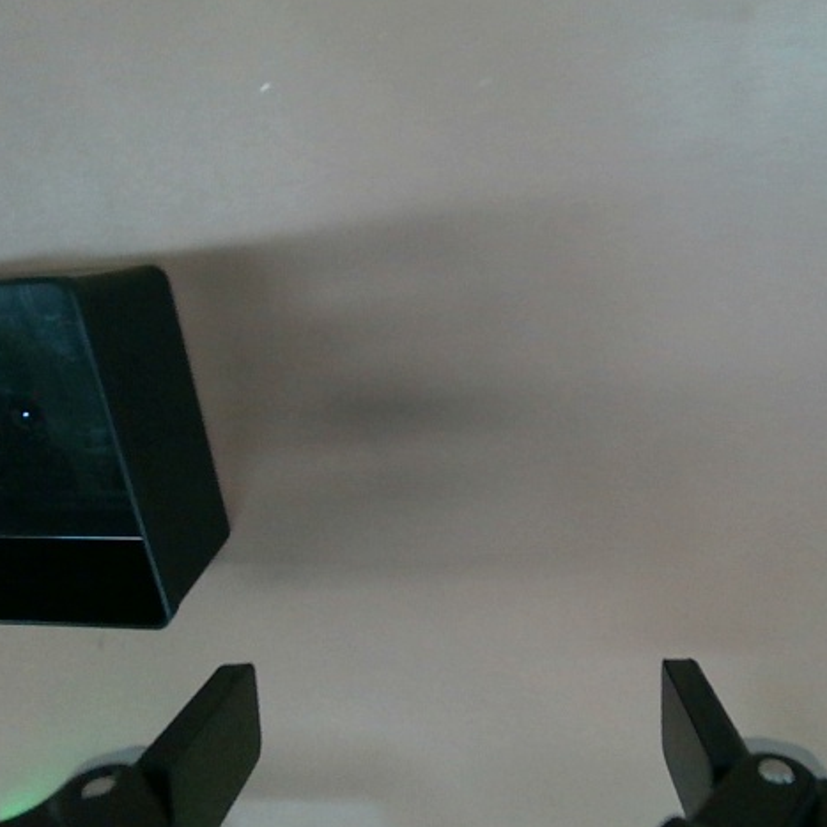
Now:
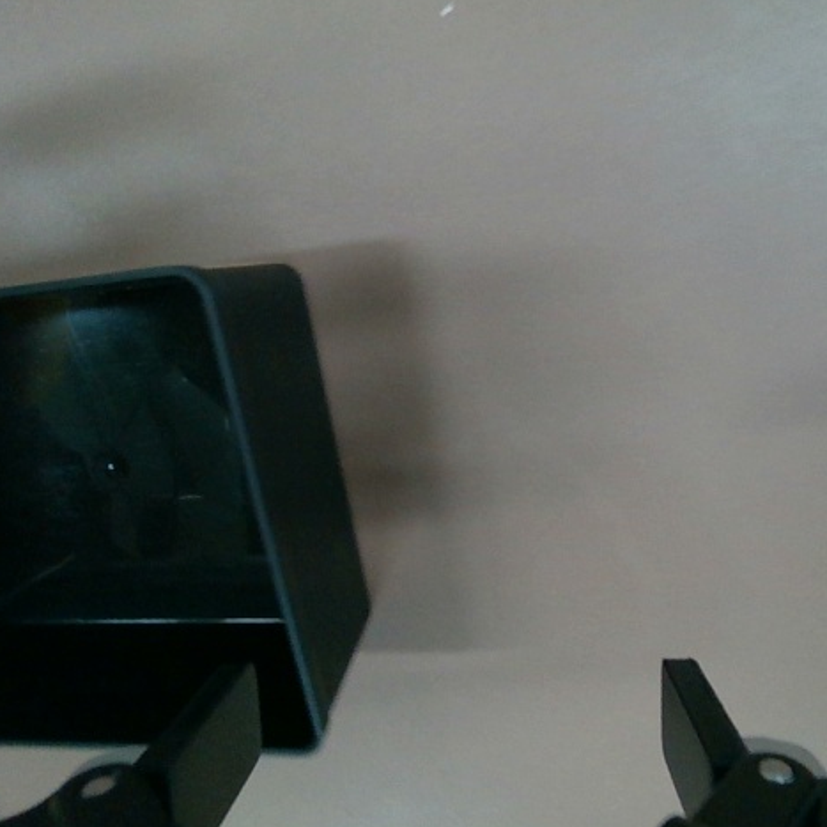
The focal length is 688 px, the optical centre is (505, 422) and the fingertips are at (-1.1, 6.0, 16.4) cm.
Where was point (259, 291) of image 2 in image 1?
[123, 288]
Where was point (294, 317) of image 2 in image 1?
[159, 306]
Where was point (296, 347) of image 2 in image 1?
[160, 330]
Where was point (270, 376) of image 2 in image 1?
[131, 352]
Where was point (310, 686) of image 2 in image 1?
[161, 583]
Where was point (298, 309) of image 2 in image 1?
[163, 298]
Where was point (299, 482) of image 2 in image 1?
[158, 434]
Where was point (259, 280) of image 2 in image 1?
[123, 280]
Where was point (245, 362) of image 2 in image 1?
[107, 342]
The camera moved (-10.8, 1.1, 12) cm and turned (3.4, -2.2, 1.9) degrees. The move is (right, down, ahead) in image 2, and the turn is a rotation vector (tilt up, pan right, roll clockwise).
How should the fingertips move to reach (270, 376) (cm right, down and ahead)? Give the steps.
Same point in image 1: (131, 352)
Lens distortion: small
Without the rotation = (131, 352) rotated by (-3.4, 2.2, -1.9) degrees = (164, 406)
Disparity in x = 164 - 270 = -106 px
Pixels from centre = 164 - 505 = -341 px
Depth = (focal length * move right - pixels from centre * move ahead) / disparity = (688 * (-10.8) - (-341) * 12) / (-106) = (-7430.4 - (-4092)) / (-106) = -3338.4 / (-106) = 31.5 cm
Right of the camera = (x - centre x) * depth / focal length = (270 - 505) * 31.5 / 688 = -10.8 cm
Down from the camera = (y - centre y) * depth / focal length = (376 - 422) * 31.5 / 688 = -2.1 cm
From the fingertips = (right, down, depth) - fingertips = (-10.8, -2.1, 31.5) - (-1.1, 6.0, 16.4) = (-9.7, -8.1, 15.1) cm
Between the fingers? no
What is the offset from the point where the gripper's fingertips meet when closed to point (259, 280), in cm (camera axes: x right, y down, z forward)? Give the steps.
Same point in image 1: (123, 280)
Lens distortion: small
Without the rotation = (123, 280) rotated by (-3.4, 2.2, -1.9) degrees = (157, 336)
Disparity in x = 157 - 259 = -102 px
Pixels from centre = 157 - 505 = -348 px
Depth = (focal length * move right - pixels from centre * move ahead) / disparity = (688 * (-10.8) - (-348) * 12) / (-102) = (-7430.4 - (-4176)) / (-102) = -3254.4 / (-102) = 31.9 cm
Right of the camera = (x - centre x) * depth / focal length = (259 - 505) * 31.9 / 688 = -11.4 cm
Down from the camera = (y - centre y) * depth / focal length = (280 - 422) * 31.9 / 688 = -6.6 cm
From the fingertips = (right, down, depth) - fingertips = (-11.4, -6.6, 31.9) - (-1.1, 6.0, 16.4) = (-10.3, -12.6, 15.5) cm
Between the fingers? no
